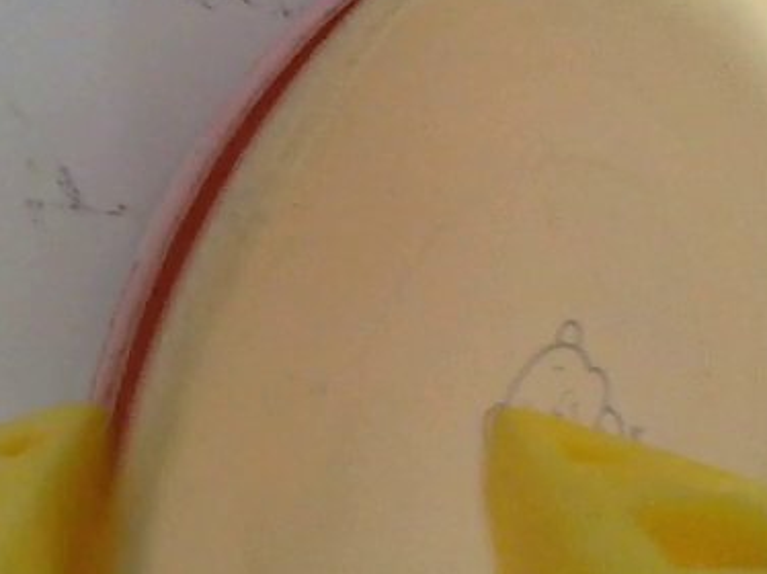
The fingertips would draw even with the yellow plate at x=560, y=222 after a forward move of 5.9 centimeters.
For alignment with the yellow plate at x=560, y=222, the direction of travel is right.
